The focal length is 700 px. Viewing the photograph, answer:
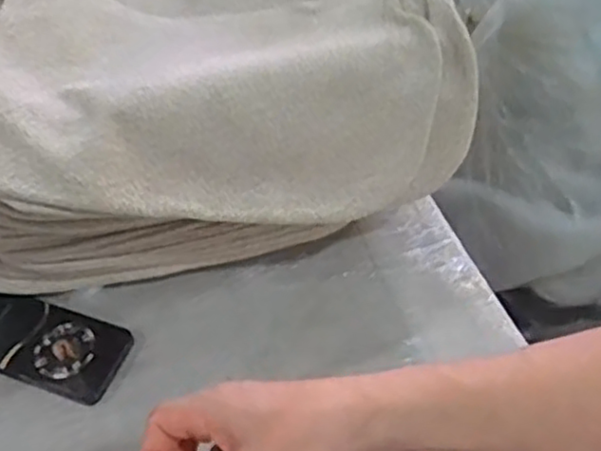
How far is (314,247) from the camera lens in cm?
74.8

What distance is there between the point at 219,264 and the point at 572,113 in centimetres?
79.1

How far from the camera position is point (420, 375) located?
0.38 meters

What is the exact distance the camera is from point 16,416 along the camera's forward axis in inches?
26.27

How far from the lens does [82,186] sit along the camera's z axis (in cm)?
57.0

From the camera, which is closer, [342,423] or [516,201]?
[342,423]

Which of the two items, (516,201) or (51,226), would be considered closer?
(51,226)

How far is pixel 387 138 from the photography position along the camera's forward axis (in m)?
0.64

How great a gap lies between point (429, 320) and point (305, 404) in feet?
1.12

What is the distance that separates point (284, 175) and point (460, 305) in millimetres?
234

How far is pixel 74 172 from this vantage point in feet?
1.86

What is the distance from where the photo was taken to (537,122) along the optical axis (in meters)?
1.25

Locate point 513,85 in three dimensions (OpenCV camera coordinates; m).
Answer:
(0.391, -0.256, 1.259)

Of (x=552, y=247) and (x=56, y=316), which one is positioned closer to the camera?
(x=56, y=316)

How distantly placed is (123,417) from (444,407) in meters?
0.39

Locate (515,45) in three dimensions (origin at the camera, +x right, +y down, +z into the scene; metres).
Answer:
(0.392, -0.330, 1.251)

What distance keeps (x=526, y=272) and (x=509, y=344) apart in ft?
2.24

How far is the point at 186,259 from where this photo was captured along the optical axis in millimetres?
717

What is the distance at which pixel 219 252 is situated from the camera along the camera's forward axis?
2.350 ft

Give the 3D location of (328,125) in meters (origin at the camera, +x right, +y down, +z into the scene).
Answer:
(0.025, -0.090, 0.626)

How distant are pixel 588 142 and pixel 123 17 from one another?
0.86 m

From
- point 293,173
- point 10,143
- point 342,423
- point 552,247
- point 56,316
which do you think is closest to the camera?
point 342,423

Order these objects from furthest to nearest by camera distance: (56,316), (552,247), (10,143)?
(552,247) > (56,316) > (10,143)
